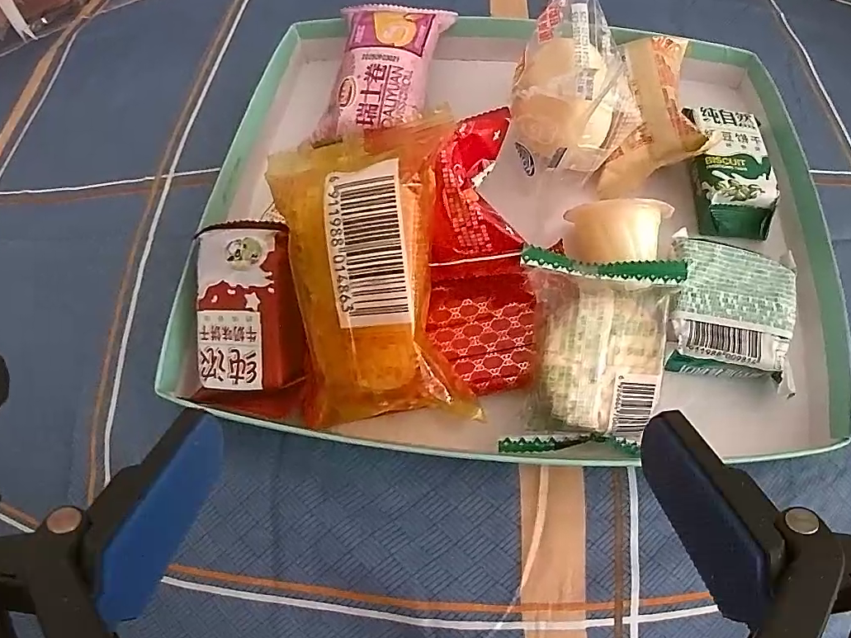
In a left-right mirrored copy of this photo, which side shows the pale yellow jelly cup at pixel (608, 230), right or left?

left

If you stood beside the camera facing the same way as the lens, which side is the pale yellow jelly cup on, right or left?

right

